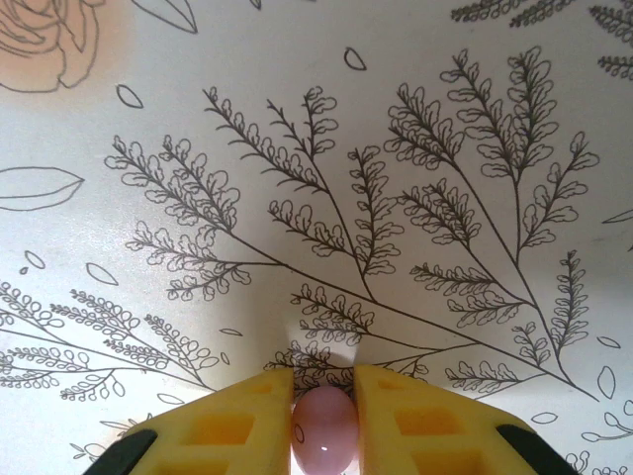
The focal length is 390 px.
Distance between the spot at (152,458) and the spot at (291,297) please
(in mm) about 37 millimeters
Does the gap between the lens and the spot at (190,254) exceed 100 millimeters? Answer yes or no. no
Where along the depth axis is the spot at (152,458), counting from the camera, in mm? about 56 millimeters
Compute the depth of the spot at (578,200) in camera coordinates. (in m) about 0.07 meters
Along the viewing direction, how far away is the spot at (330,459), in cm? about 8 centimeters
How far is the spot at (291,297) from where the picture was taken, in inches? about 3 inches
